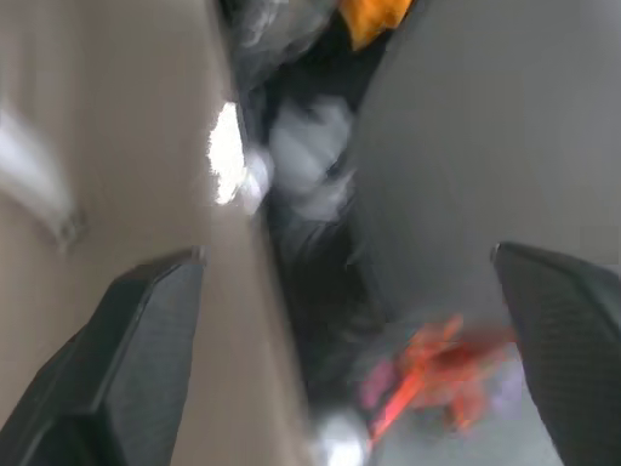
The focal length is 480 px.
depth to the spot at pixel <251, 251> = 23 cm.
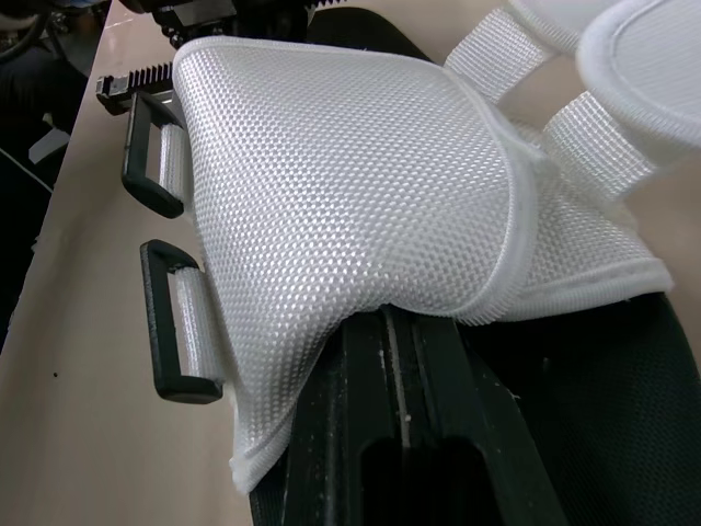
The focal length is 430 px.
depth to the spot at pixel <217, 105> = 10 cm.
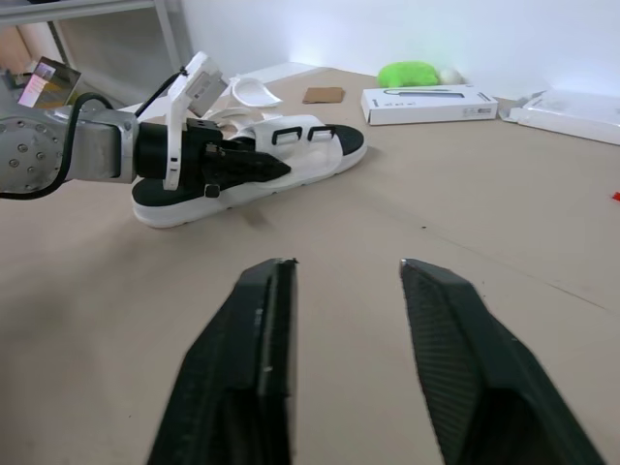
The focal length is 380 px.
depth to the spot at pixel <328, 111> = 61 cm.
